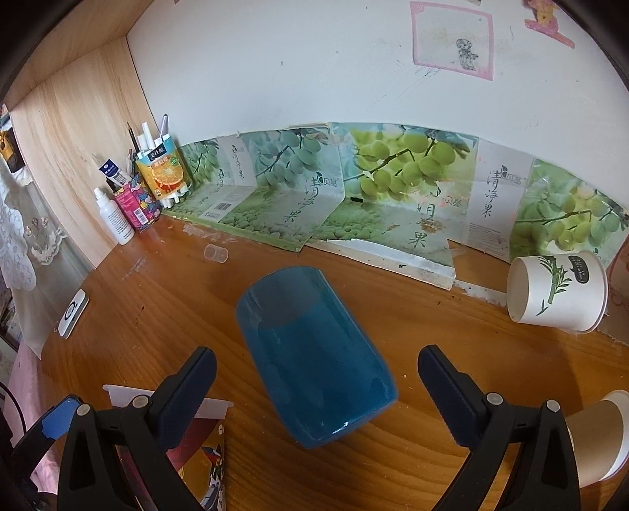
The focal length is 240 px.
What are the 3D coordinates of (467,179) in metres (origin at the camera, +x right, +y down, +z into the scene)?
(0.149, -0.098, 0.196)

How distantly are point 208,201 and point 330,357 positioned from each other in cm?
36.9

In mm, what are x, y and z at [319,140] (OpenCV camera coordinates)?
(1, -161, 254)

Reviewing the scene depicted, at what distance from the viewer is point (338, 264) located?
0.755 ft

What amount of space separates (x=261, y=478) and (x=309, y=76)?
358mm

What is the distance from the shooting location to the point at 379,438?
0.419ft

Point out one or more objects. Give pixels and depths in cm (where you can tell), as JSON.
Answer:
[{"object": "toppled blue cup", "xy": [314, 365], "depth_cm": 11.8}, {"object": "white wall", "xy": [295, 59]}, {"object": "glossy wooden worktop", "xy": [165, 314], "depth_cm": 22.8}]

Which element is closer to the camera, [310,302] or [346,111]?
[310,302]

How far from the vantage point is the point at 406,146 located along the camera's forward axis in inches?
8.19

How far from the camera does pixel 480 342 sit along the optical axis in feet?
0.501

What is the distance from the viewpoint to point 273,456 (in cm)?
12.9

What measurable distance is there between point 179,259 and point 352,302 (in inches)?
9.29

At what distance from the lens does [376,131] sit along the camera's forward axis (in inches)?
8.35

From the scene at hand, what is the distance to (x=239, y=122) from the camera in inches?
11.10

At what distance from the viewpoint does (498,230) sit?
0.210 meters

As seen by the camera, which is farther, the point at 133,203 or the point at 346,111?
the point at 133,203

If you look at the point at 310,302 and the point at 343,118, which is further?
the point at 343,118

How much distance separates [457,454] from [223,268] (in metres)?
0.277
